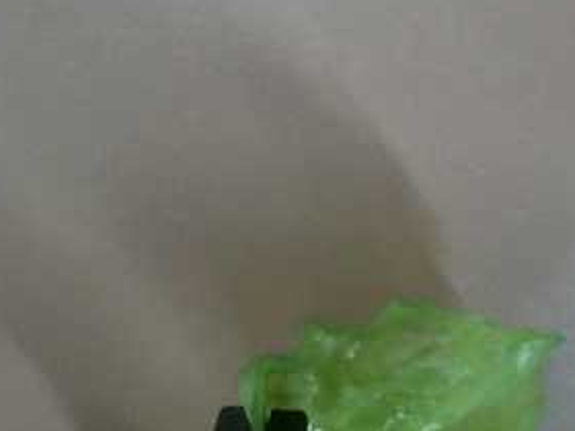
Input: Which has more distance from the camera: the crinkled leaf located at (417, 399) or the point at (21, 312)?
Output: The more distant is the point at (21, 312).
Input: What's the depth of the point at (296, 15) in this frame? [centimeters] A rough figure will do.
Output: Approximately 22 centimeters.
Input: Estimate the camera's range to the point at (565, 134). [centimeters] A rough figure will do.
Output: Close to 22 centimeters.
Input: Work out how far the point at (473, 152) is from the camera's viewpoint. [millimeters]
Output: Approximately 222 millimeters.
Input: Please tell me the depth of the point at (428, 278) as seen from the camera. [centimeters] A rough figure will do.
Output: The point at (428, 278) sits about 23 centimeters away.
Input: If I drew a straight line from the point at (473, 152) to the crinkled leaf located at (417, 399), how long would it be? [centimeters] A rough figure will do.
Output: Looks like 8 centimeters.
